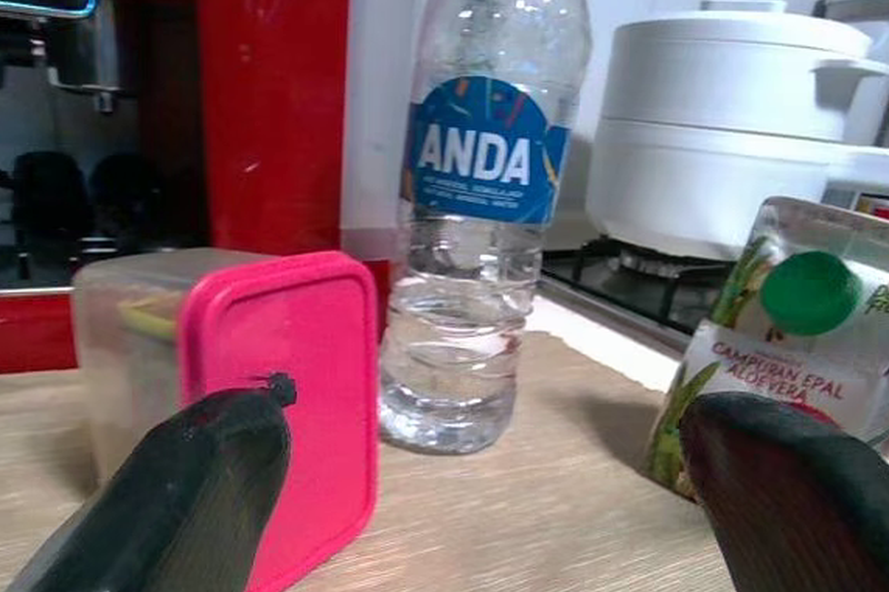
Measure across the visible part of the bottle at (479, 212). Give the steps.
True size ≈ 5.0 cm
Edge pixels: (407, 202), (547, 223)
Apparent size = √((547 - 407)² + (223 - 202)²) = 142 px
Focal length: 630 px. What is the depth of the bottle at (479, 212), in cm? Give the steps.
Distance = focal length · true size / apparent size = 630 · 5.0 / 142 = 22.2 cm
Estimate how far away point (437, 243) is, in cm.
22.3
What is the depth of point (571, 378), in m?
0.346
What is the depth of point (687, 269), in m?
0.483
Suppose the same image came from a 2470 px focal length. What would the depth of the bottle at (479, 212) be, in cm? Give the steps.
Distance = focal length · true size / apparent size = 2470 · 5.0 / 142 = 87.0 cm
